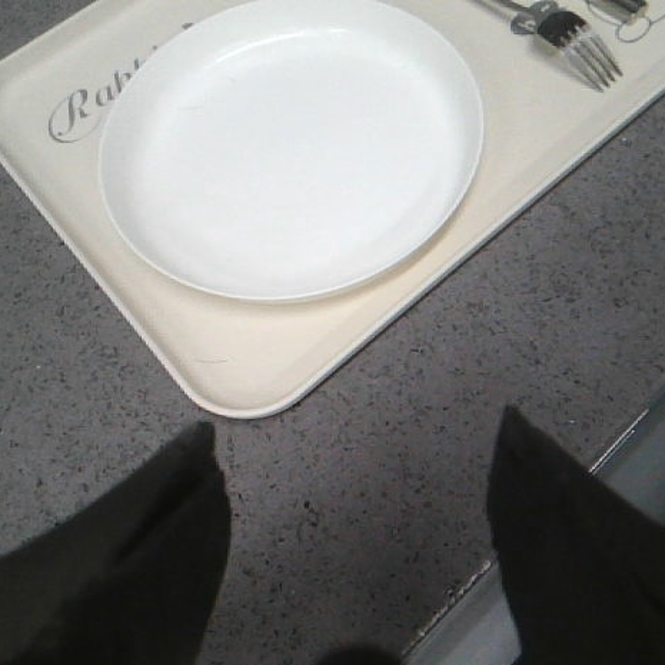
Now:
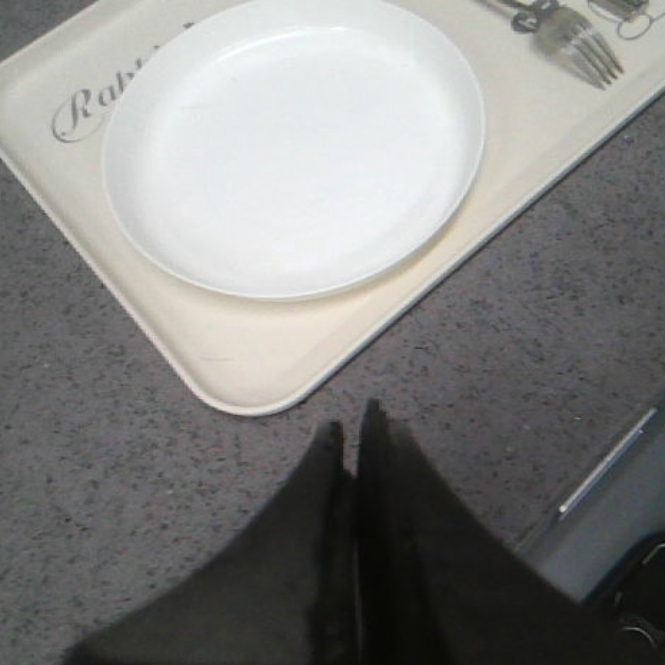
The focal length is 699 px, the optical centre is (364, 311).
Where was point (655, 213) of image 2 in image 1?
[653, 216]
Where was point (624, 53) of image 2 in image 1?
[623, 56]
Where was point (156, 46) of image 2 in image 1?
[155, 46]
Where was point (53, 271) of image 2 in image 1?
[47, 271]
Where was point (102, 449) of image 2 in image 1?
[93, 451]
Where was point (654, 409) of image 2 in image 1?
[647, 411]
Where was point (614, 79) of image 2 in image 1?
[612, 82]
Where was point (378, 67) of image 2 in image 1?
[375, 69]
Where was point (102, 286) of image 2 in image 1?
[96, 287]
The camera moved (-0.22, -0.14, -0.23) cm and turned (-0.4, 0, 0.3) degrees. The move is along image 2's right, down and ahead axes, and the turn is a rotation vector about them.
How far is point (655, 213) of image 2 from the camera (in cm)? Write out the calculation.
Match in image 1: (653, 216)
Lens distortion: small
With the camera's turn undone = (653, 216) rotated by (0.4, 0, -0.3) degrees = (653, 210)
Parallax in y = 210 - 213 = -3 px, too small to triangulate
Depth by eye ≈ 31.5 cm
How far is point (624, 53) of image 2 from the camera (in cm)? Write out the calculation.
Match in image 1: (623, 56)
Lens distortion: small
With the camera's turn undone = (623, 56) rotated by (0.4, 0, -0.3) degrees = (622, 49)
Parallax in y = 49 - 53 = -4 px, too small to triangulate
Depth by eye ≈ 35.7 cm
